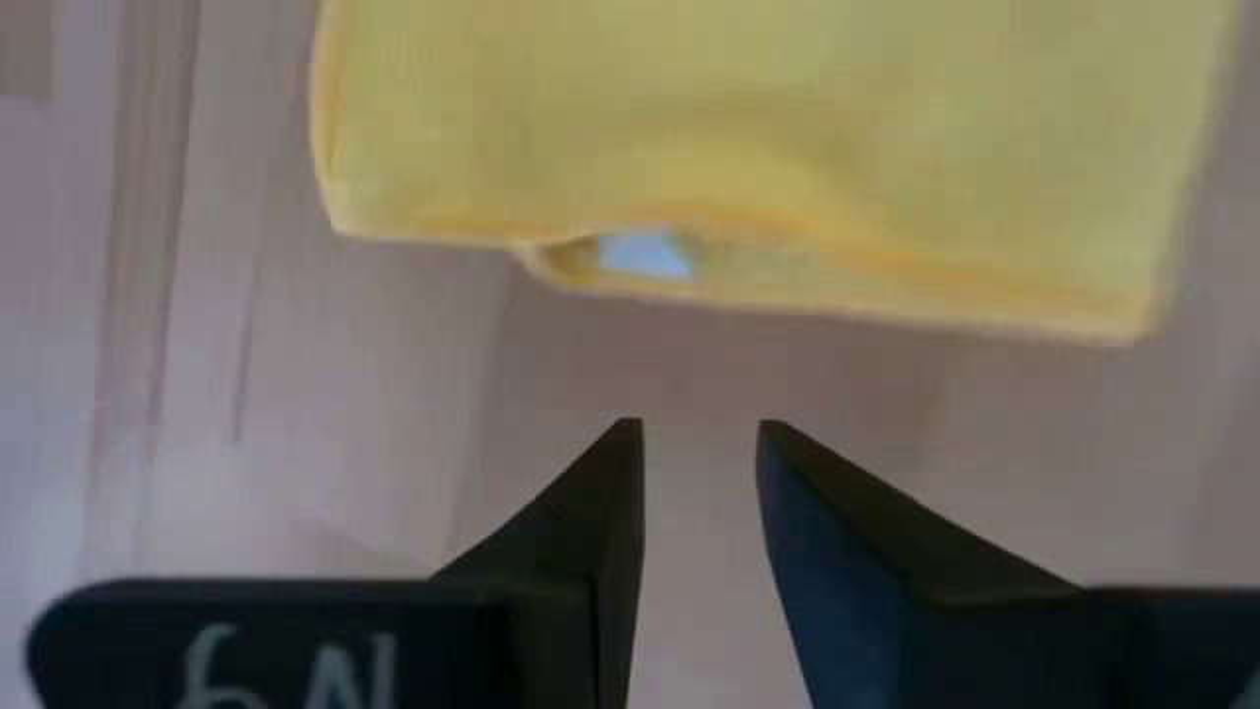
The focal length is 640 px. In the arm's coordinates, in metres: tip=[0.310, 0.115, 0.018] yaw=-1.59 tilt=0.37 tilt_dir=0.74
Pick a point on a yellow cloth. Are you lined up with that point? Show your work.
Yellow cloth: pixel (902, 158)
Where the gripper would land: (711, 427)
Offset right in the image ~ 0.035 m
Offset up in the image ~ 0.054 m
Image right, in the arm's axes = (cos(yaw), sin(yaw)) = (cos(-1.59), sin(-1.59)) = (-0.019, -1.000)
Image up, in the arm's axes = (-sin(yaw), cos(yaw)) = (1.000, -0.019)
Move = offset right * image right + offset up * image up = 0.035 * (-0.019, -1.000) + 0.054 * (1.000, -0.019) = (0.053, -0.036) m
Goal = tip + move = (0.310, 0.115) + (0.053, -0.036) = (0.363, 0.079) m
Distance to move = sqrt(0.053**2 + (-0.036)**2) = 0.064 m
Lined up (within 0.02 m)? 0.064 >= 0.02, so no
